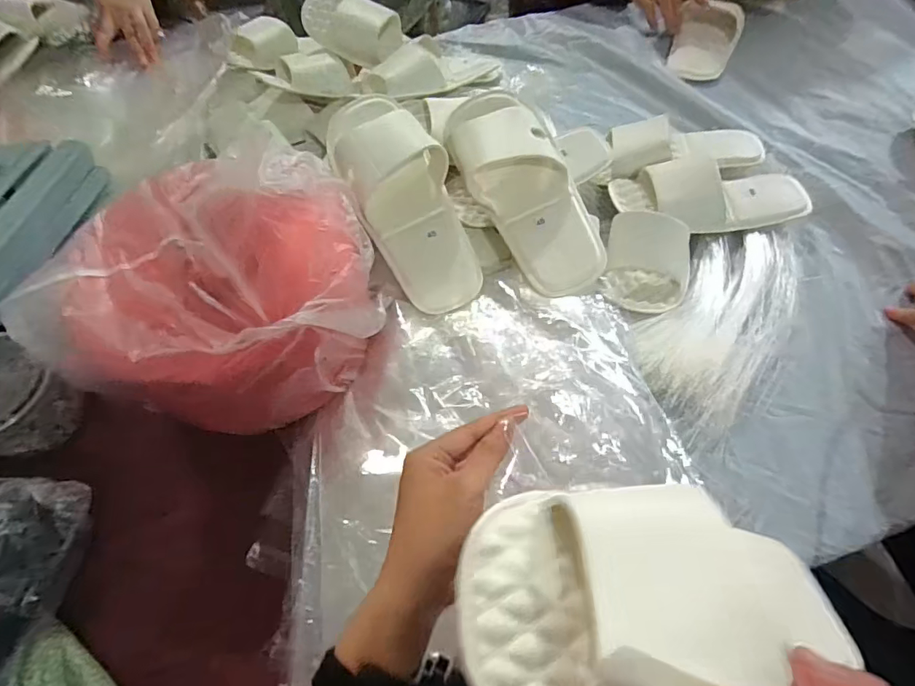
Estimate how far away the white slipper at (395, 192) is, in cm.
56.2
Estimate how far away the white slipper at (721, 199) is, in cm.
60.9
